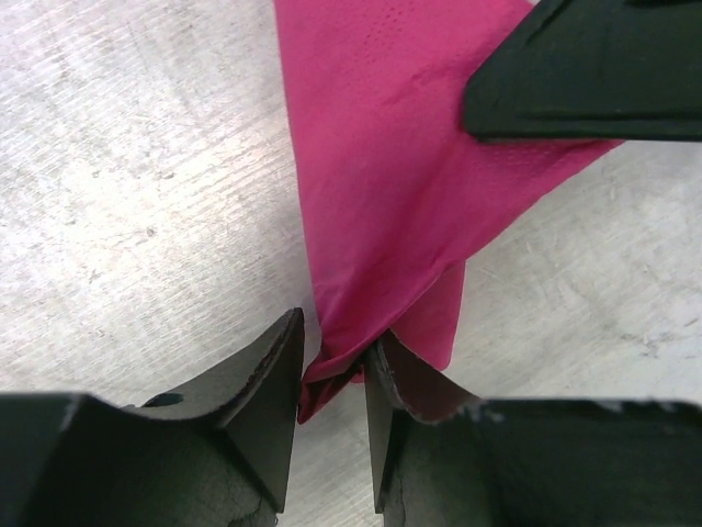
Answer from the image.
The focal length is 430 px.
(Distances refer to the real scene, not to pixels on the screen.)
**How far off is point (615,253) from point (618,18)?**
11.9 centimetres

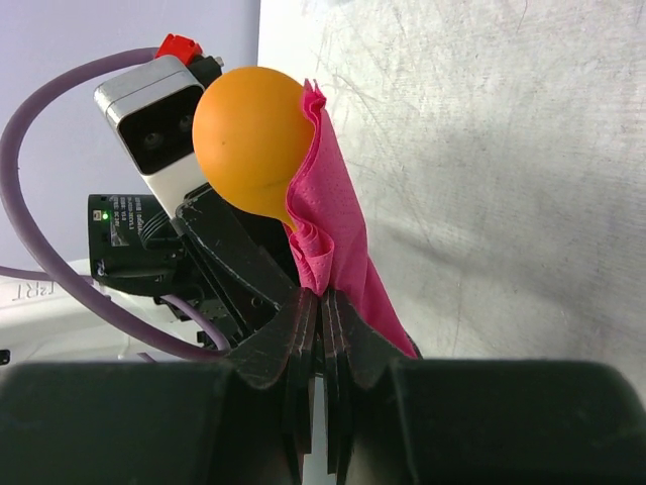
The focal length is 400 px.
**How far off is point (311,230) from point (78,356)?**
39.9 centimetres

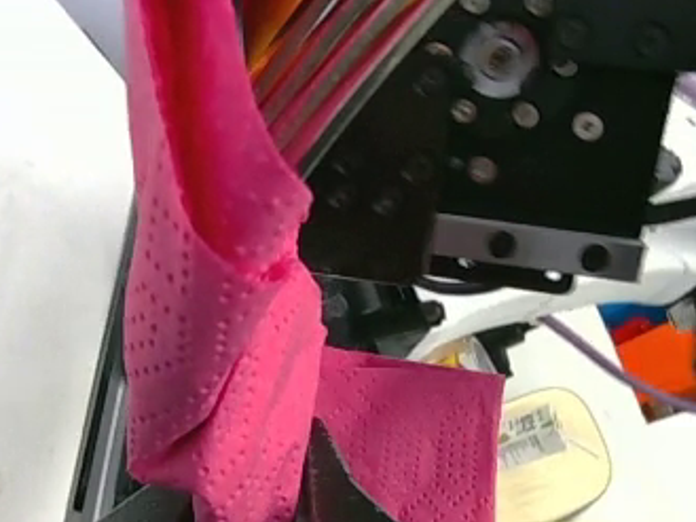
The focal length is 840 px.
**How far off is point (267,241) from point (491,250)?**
11.3 centimetres

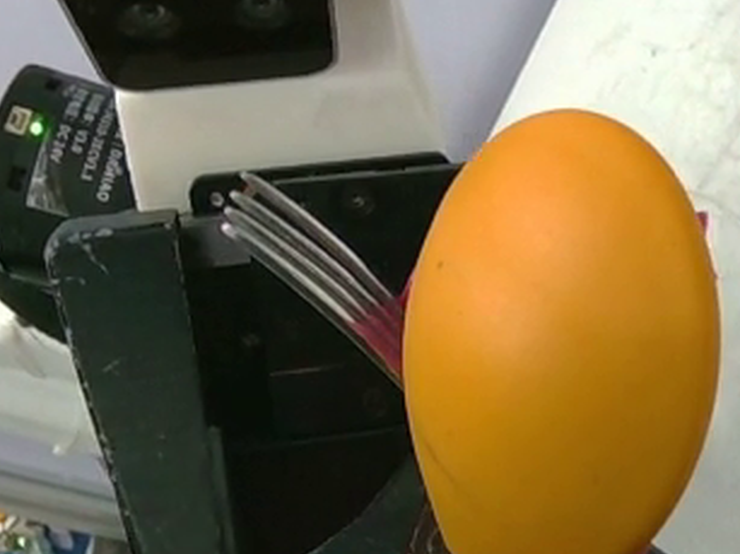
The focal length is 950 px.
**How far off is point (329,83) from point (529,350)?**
10.8 centimetres

